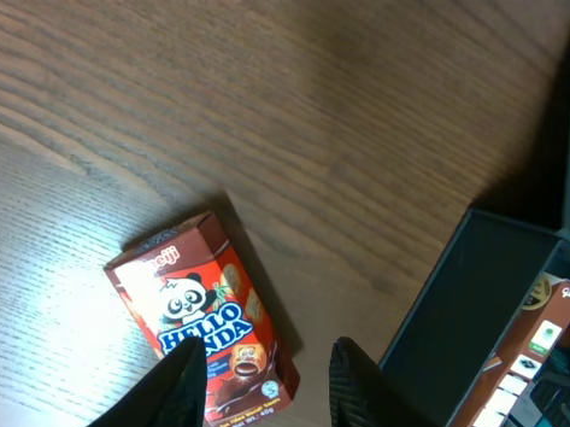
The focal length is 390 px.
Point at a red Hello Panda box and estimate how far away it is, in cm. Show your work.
Location: (181, 281)
Edges: (158, 355), (258, 300)
Apparent size = √((258 − 158)² + (355 − 300)²) = 114 px
Actual size ≈ 7.3 cm
Depth = focal length × actual size ÷ apparent size = 390 × 7.3 ÷ 114 = 25.0 cm
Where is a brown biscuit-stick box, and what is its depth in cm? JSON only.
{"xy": [558, 296], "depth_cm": 23.0}
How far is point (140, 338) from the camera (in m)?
0.287
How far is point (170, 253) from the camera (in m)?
0.235
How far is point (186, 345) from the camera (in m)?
0.086
